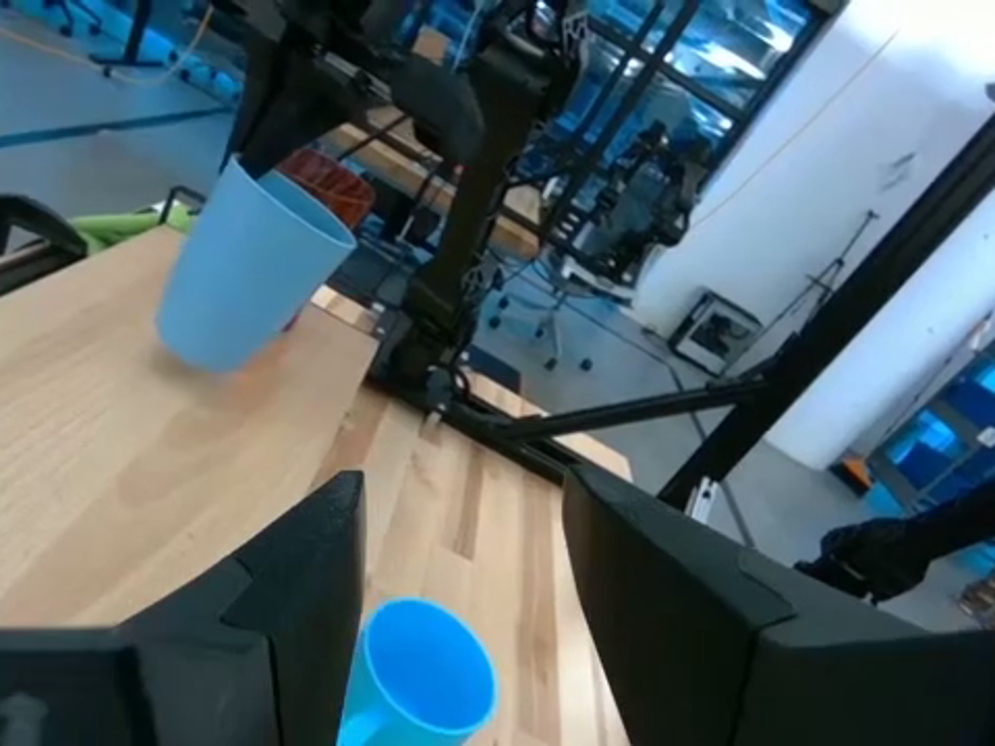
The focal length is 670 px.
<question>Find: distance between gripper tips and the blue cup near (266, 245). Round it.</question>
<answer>0.25 m.</answer>
